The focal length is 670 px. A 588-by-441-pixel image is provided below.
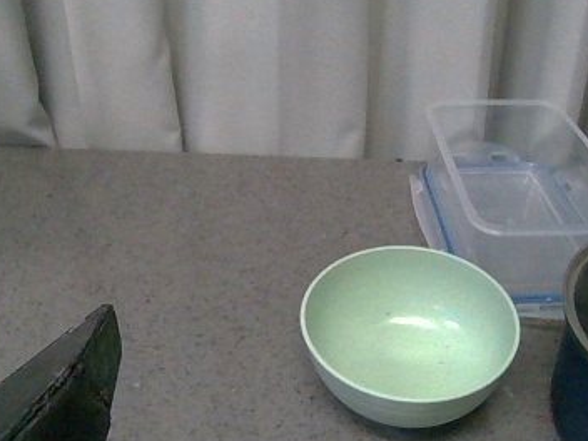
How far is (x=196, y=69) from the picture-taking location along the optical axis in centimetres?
65.7

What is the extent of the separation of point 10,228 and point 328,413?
35.8cm

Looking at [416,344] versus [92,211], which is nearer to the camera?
[416,344]

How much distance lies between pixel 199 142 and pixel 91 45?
0.483ft

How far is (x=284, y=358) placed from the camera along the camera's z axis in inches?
18.54

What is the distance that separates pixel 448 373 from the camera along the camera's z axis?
1.459ft

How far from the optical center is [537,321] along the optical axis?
494mm

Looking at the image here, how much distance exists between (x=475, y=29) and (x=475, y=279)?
0.27m

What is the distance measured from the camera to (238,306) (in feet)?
1.70

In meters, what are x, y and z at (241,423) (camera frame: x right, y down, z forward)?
(-0.032, 0.126, 0.427)

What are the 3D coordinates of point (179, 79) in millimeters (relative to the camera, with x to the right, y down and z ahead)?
(-116, -144, 677)

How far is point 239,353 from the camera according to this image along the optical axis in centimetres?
47.6

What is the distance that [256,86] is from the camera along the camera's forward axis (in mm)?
661

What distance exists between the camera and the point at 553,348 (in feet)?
1.55

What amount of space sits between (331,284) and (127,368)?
0.495ft

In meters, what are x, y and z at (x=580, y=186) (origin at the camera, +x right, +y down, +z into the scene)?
(0.258, -0.031, 0.585)

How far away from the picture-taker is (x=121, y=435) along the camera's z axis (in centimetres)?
42.3

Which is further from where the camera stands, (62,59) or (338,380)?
(62,59)

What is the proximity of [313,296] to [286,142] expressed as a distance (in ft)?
0.95

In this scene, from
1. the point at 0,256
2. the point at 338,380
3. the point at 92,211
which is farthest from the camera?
the point at 92,211

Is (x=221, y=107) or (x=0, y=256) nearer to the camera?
(x=0, y=256)

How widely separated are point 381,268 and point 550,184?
257 millimetres

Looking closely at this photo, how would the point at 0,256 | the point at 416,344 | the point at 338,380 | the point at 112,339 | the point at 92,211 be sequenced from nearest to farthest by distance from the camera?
the point at 112,339, the point at 338,380, the point at 416,344, the point at 0,256, the point at 92,211
